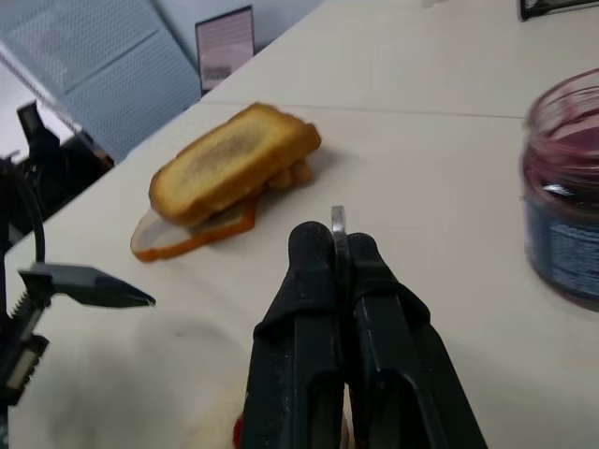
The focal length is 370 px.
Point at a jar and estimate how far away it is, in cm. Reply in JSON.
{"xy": [560, 159], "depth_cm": 13.2}
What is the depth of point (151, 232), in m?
0.358
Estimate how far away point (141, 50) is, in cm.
134.7
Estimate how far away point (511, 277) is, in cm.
18.0
